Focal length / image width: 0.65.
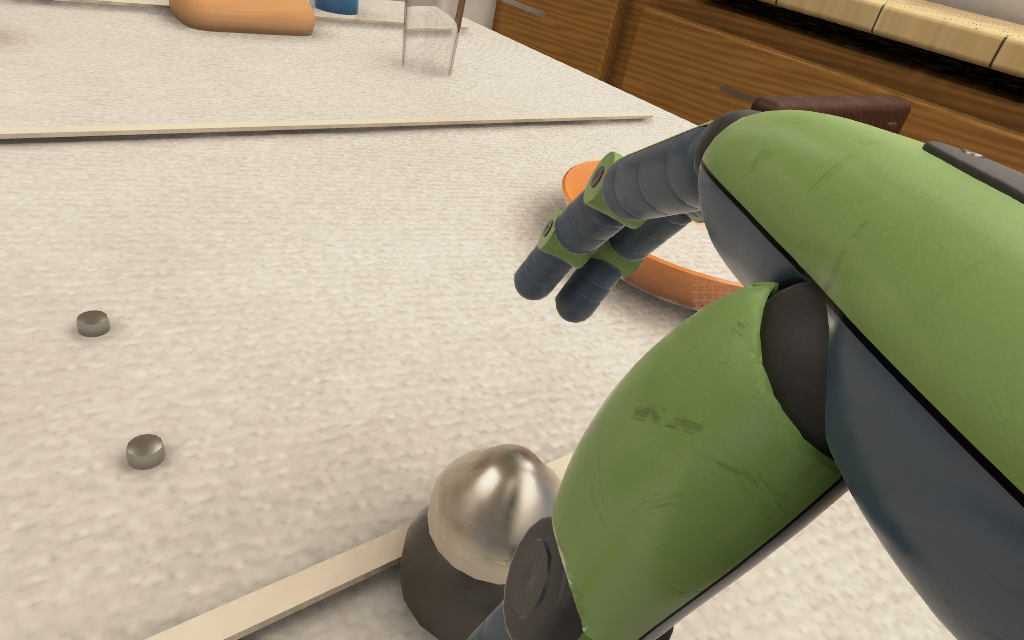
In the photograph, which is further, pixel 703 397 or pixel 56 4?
pixel 56 4

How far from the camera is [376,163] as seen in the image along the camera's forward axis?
50.3 cm

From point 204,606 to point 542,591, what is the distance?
139mm

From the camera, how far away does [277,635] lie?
0.192 meters

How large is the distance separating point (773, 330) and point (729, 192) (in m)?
0.031

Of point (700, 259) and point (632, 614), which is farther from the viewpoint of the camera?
point (700, 259)

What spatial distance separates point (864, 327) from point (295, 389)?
0.248 m

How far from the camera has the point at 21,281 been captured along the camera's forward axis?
0.303 m

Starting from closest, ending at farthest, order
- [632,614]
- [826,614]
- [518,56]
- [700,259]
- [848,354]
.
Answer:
[848,354], [632,614], [826,614], [700,259], [518,56]

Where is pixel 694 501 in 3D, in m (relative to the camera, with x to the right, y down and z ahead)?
(0.022, 0.022, 0.082)

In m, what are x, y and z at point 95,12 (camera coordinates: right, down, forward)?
(-0.433, -0.320, 0.695)

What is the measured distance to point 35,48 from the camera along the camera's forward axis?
1.861ft

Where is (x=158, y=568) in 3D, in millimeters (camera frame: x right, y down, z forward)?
(-107, 75, 202)

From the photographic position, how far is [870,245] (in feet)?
0.237

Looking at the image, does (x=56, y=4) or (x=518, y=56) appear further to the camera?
(x=518, y=56)

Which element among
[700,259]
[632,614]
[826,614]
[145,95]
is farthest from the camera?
[145,95]

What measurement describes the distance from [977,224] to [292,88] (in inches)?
24.94

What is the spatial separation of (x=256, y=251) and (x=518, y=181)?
230 millimetres

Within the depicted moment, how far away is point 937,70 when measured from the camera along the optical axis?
126.3 cm

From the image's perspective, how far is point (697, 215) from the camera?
179mm

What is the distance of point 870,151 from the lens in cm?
8.6

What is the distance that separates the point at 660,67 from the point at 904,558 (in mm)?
1650

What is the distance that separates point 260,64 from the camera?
0.656m
